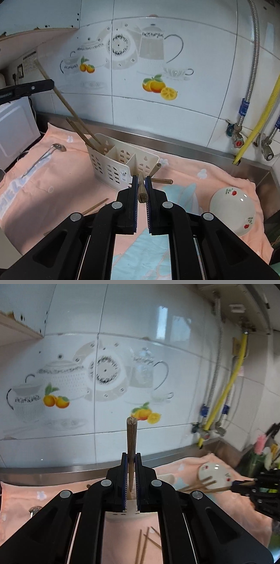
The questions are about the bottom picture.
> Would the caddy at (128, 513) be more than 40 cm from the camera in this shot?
nope
